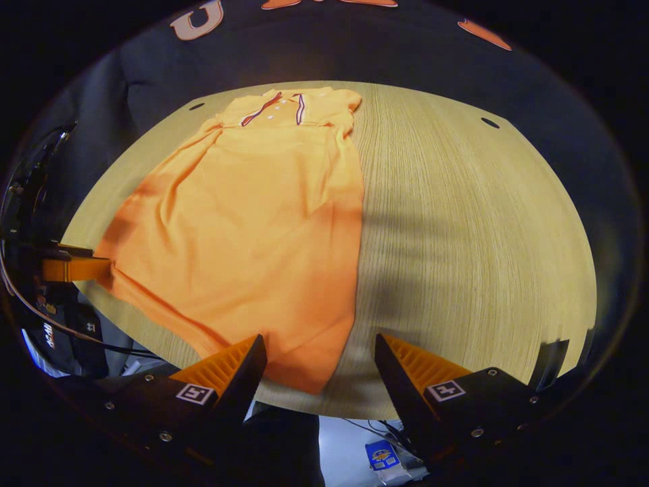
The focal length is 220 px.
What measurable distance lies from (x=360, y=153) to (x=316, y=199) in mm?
105

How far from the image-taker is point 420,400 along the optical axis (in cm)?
6.2

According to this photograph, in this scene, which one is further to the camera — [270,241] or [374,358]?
[270,241]

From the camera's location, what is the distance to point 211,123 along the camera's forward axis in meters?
0.293

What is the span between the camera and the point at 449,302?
5.55 inches

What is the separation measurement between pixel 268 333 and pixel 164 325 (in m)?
0.095

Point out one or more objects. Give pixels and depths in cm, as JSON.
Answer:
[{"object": "shirt", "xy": [252, 223], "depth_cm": 17.8}, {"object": "table", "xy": [475, 237], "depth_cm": 17.0}]

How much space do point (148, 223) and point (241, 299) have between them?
0.155 meters

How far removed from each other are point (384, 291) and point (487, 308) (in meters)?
0.094

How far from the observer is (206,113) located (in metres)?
0.383

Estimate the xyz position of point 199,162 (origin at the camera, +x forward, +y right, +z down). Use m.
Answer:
(0.230, -0.159, -0.120)

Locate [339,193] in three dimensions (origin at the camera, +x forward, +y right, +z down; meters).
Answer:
(0.189, 0.014, -0.051)

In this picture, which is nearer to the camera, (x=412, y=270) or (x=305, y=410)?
(x=305, y=410)

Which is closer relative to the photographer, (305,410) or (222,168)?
(305,410)

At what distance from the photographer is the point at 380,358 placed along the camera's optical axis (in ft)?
0.386

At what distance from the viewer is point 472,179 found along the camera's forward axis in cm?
21.3

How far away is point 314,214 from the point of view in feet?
0.578

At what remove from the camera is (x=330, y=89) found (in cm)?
36.8
